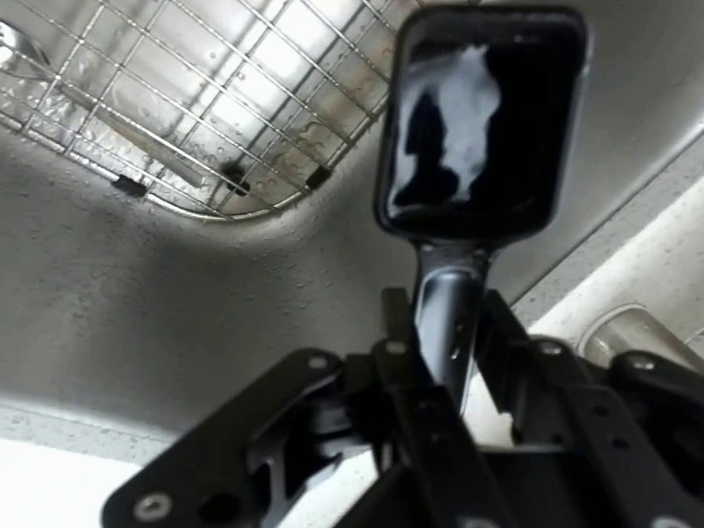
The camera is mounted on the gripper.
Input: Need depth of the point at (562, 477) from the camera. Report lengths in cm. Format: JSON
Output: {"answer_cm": 9.0}
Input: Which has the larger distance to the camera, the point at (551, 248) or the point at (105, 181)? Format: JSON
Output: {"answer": "point at (105, 181)"}
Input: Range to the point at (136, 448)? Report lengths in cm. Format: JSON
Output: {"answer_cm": 25.1}
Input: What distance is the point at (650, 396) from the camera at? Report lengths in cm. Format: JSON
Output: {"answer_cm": 11.4}
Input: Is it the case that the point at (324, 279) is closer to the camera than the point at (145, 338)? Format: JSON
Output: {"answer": false}
